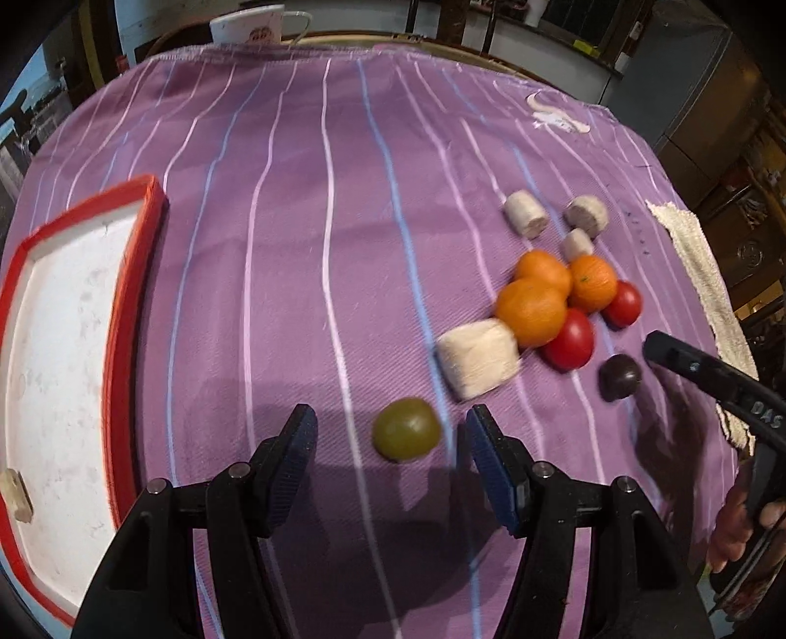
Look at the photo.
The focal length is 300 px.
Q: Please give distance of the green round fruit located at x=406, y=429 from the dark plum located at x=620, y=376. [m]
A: 0.129 metres.
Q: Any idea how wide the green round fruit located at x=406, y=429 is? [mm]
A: 29 millimetres.
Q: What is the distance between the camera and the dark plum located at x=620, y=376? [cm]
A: 13.6 centimetres.
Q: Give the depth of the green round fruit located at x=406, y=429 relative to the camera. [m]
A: 0.109 metres.
